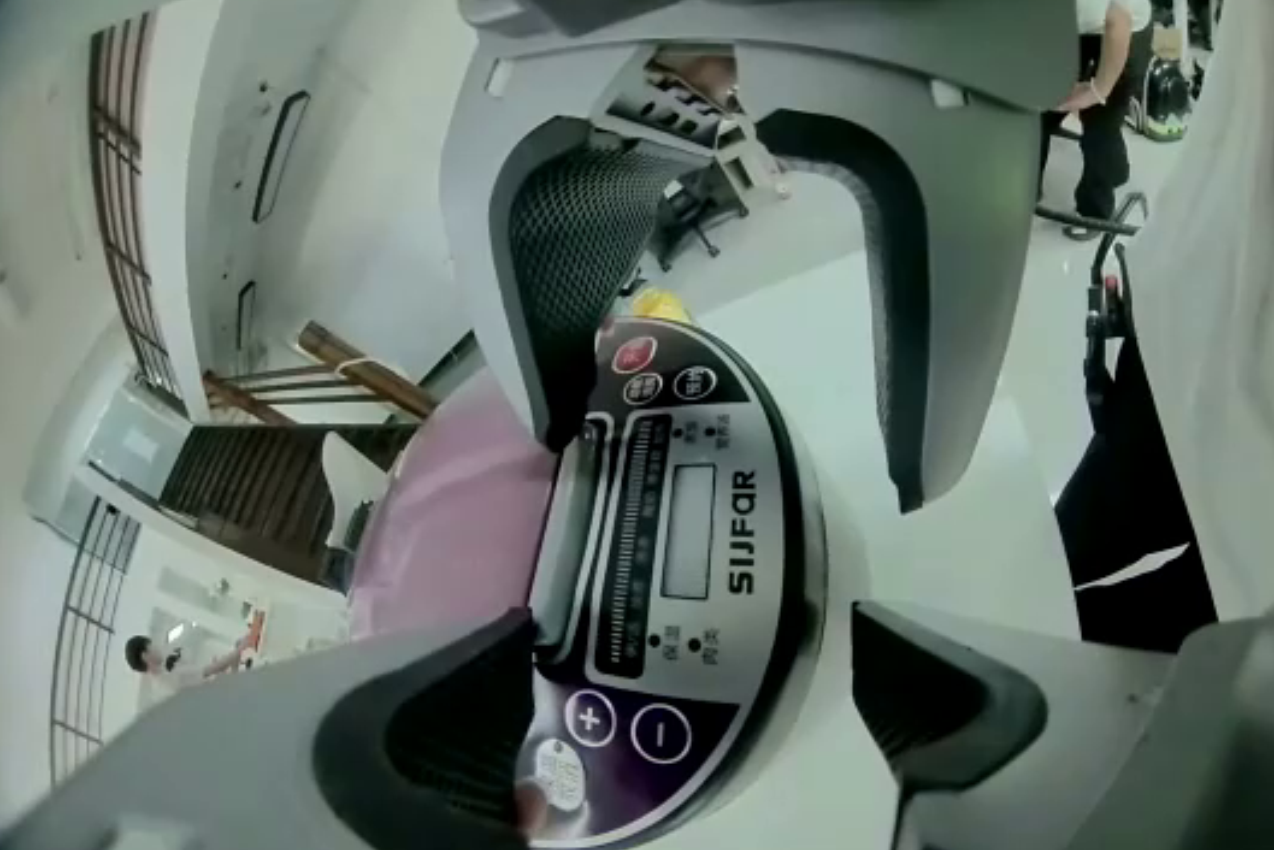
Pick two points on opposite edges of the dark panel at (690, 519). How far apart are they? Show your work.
Real span ≈ 3.9 cm
Endpoints: (683, 599), (695, 464)
Apparent span = sqrt((695 - 683)^2 + (599 - 464)^2) = 136 px
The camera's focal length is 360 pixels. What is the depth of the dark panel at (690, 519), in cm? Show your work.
Depth = focal length * real span / apparent span = 360 * 3.9 / 136 = 10.3 cm
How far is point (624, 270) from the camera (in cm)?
12.8
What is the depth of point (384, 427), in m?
2.587
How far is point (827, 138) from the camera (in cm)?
6.1
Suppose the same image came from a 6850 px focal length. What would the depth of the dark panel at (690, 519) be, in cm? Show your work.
Depth = focal length * real span / apparent span = 6850 * 3.9 / 136 = 196.4 cm
